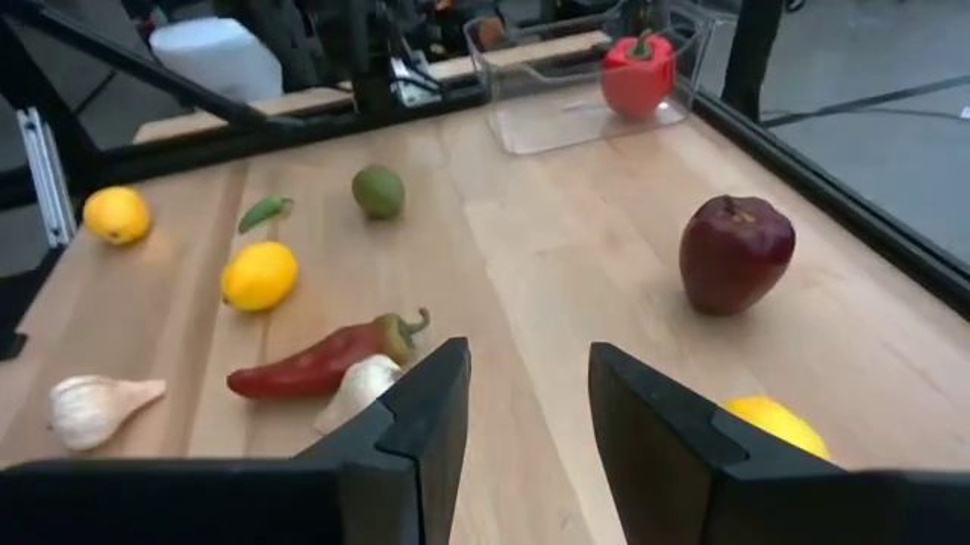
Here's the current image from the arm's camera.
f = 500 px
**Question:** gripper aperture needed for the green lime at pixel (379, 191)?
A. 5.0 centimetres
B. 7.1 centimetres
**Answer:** A

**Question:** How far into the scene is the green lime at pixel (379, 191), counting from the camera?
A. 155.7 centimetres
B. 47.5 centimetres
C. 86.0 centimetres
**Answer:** B

